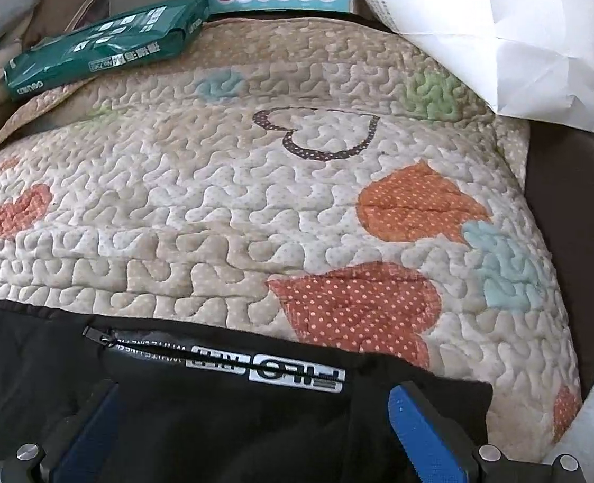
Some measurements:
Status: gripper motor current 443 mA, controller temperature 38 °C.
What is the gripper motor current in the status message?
443 mA

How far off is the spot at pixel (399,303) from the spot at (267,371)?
approximately 9 centimetres

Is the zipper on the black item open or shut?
It looks shut.

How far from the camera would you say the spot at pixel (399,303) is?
approximately 18 centimetres

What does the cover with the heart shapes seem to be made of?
It seems to be made of quilted fabric.

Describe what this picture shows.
A black fabric item with a zipper and white lettering lies on a cream quilted cover with colourful hearts, with a green package and a white bag or paper behind it and gripper fingers at the bottom edge.

